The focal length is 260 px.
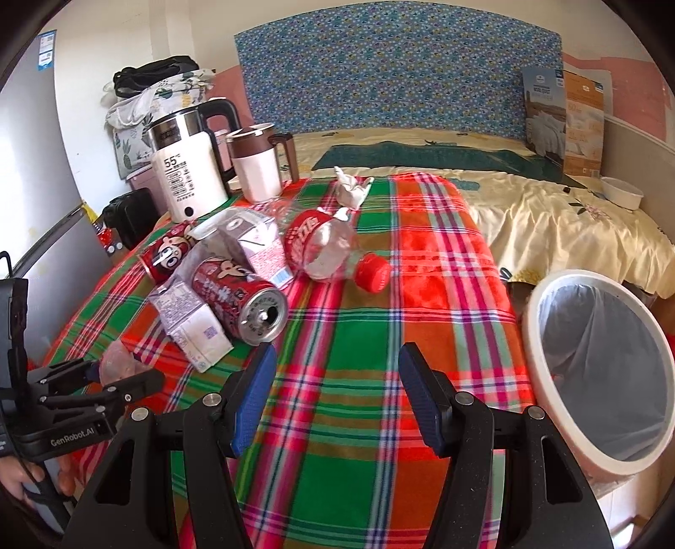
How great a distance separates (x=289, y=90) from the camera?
1208 millimetres

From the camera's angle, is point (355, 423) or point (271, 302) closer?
point (355, 423)

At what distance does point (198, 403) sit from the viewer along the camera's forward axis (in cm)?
7.1

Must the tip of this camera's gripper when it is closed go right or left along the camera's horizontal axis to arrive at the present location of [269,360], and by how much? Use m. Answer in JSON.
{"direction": "left", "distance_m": 0.030}

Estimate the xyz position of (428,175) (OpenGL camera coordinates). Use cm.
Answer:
(18.3, 21.2, -45.5)

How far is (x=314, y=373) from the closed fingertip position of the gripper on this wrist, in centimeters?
5.5

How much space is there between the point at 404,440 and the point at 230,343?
143 mm

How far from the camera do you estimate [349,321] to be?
20.7cm

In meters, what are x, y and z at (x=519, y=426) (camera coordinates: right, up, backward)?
(0.061, -0.047, -0.061)

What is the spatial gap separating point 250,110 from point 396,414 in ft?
5.810

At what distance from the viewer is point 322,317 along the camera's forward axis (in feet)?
0.703

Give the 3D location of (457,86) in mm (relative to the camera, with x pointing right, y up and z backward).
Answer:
(657, 1059, -975)

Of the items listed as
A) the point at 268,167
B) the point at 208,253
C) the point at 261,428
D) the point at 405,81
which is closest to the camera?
the point at 261,428

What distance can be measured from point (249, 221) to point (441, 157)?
0.907 meters

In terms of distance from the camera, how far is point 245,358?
0.625 feet

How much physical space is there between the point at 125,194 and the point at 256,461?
1371 millimetres

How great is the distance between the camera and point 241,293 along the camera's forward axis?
0.176 m

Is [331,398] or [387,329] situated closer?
[331,398]

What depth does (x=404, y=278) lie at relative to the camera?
23.6 centimetres

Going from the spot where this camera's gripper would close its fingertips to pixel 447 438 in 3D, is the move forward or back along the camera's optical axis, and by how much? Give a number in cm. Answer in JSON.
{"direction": "back", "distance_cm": 6.7}

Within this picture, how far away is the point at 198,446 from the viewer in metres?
0.053

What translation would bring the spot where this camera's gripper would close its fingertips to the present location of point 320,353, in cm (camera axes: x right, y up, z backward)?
(-1.2, -1.5, -5.8)

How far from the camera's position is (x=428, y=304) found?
20.8 cm

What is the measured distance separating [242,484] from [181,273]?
21.1 centimetres

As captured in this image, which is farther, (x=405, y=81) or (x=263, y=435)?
(x=405, y=81)

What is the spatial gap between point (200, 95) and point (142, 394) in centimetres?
139.6

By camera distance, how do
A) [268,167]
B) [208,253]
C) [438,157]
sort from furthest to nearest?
1. [438,157]
2. [268,167]
3. [208,253]
